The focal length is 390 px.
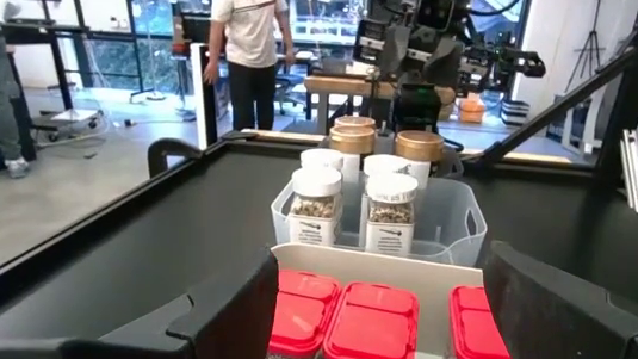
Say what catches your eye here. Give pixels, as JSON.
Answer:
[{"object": "white shirt", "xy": [252, 28]}]

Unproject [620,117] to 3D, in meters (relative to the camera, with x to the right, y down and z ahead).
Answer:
(0.513, -0.106, 0.622)

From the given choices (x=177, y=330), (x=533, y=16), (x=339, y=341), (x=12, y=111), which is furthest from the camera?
(x=533, y=16)

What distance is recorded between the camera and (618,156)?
63.2 cm

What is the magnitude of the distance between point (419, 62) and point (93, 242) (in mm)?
438

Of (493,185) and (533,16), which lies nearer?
(493,185)

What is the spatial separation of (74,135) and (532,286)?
399.2cm

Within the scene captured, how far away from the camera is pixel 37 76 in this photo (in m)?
3.809

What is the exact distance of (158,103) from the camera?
4.301 metres

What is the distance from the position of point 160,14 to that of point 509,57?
402.6 centimetres

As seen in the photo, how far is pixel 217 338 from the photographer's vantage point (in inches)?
2.61

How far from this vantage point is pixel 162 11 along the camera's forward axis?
12.533 feet

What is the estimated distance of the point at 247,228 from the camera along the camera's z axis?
466 millimetres

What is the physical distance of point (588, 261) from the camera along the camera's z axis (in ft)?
1.353

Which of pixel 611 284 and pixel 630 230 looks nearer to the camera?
pixel 611 284

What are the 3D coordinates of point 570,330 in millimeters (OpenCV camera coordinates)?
(46, 28, 66)

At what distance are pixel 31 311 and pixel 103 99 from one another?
440.0 cm

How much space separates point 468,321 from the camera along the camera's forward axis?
0.209 metres
